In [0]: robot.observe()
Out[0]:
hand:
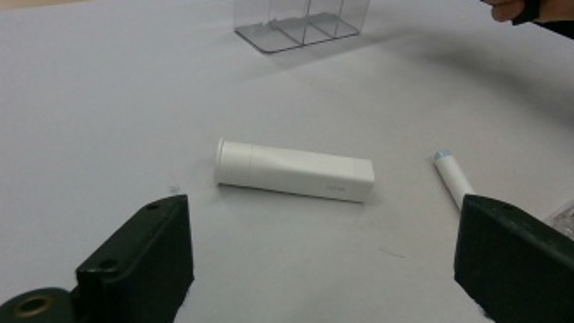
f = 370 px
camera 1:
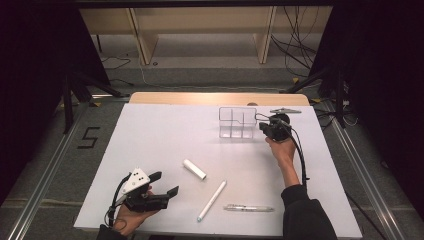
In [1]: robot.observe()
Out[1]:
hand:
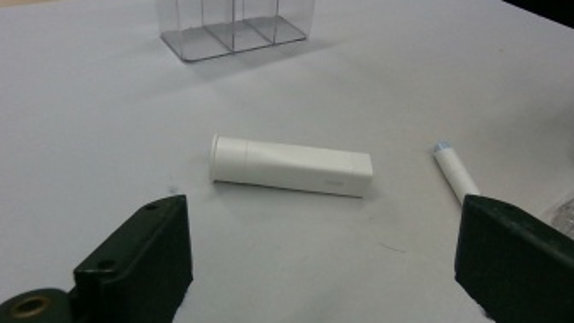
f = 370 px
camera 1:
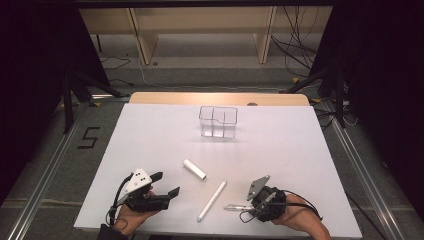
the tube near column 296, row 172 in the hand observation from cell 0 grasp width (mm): 25
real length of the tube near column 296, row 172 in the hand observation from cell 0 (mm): 87
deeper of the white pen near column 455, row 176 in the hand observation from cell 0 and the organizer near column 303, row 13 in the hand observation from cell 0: organizer
